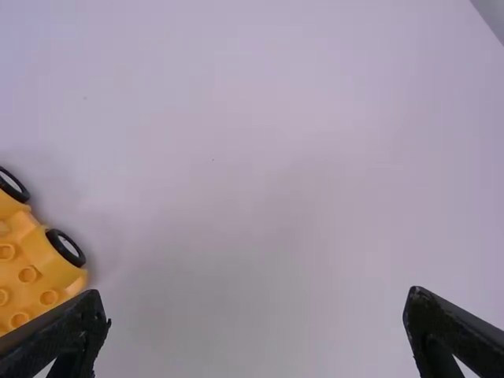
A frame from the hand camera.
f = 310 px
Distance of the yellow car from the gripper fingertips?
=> Approx. 12.6 cm.
